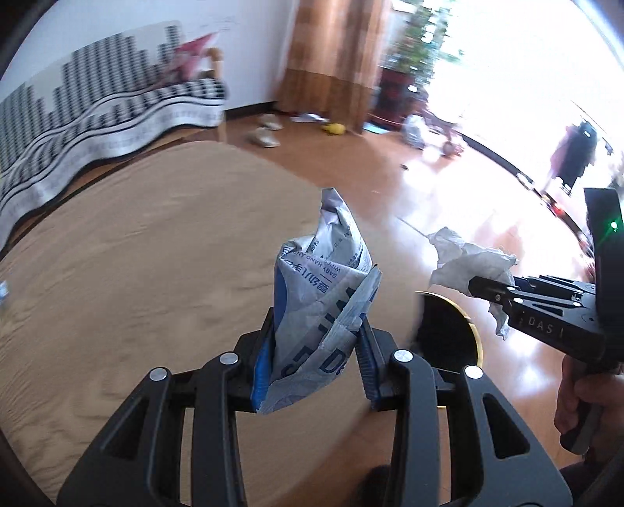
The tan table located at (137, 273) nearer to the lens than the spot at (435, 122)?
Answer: yes
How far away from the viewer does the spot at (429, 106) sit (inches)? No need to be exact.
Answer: 75in
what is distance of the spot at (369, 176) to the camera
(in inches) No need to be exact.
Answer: 49in
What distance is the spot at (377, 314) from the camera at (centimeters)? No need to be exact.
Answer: 20cm
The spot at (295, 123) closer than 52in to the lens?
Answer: no
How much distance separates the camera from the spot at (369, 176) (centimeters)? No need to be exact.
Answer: 125cm
